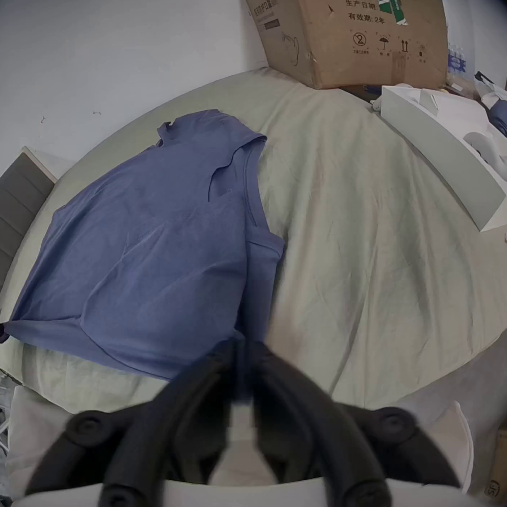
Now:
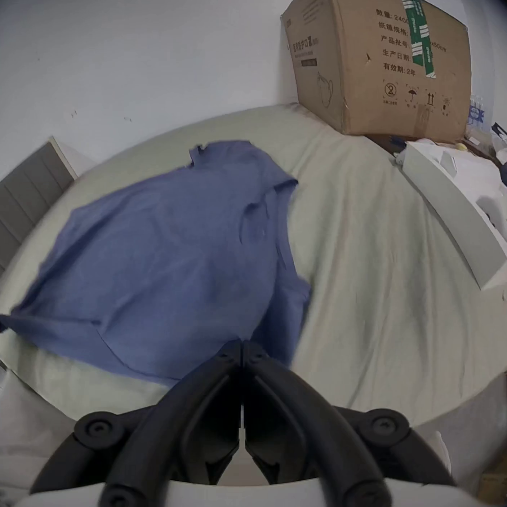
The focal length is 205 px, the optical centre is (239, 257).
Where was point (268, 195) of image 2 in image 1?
[236, 156]
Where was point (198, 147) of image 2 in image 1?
[166, 124]
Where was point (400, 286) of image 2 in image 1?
[388, 231]
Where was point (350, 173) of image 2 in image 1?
[323, 123]
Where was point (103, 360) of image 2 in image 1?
[91, 349]
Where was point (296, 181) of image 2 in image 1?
[264, 138]
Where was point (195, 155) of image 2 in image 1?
[163, 132]
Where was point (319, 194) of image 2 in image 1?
[289, 147]
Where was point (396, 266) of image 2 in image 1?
[381, 209]
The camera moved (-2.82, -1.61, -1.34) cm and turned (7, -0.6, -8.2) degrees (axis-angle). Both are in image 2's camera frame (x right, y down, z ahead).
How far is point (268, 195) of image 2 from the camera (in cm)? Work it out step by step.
Match in image 1: (236, 156)
Lens distortion: too large to triangulate
Depth by eye: about 30.2 cm
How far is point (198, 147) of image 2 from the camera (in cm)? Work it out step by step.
Match in image 1: (166, 124)
Lens distortion: too large to triangulate
Depth by eye: about 48.7 cm
